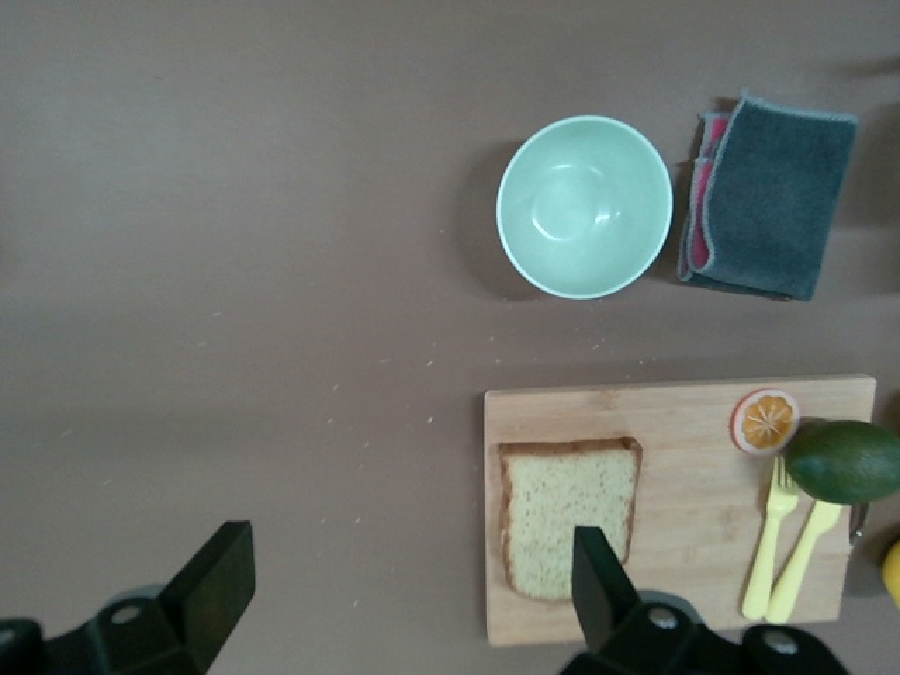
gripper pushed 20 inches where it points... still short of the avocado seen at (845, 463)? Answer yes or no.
No
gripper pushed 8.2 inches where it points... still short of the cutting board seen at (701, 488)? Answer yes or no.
Yes
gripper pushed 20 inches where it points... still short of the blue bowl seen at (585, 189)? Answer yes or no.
No
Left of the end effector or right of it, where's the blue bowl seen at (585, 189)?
Right
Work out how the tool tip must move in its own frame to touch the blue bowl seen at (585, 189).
Right by 110 millimeters, then up by 142 millimeters, then forward by 250 millimeters
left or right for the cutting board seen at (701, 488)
Right
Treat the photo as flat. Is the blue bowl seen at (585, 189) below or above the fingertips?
Above
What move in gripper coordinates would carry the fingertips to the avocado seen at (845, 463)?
Right by 303 millimeters, then down by 58 millimeters, then forward by 227 millimeters
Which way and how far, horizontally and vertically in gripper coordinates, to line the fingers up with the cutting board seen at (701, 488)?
Right by 225 millimeters, then down by 102 millimeters
